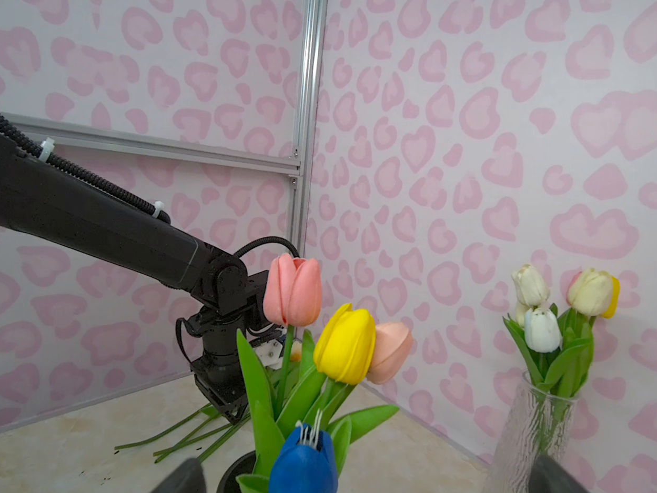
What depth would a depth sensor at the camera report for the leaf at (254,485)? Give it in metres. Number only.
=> 0.174
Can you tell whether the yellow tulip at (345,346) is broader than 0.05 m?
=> no
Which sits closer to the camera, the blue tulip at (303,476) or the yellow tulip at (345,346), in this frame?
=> blue tulip
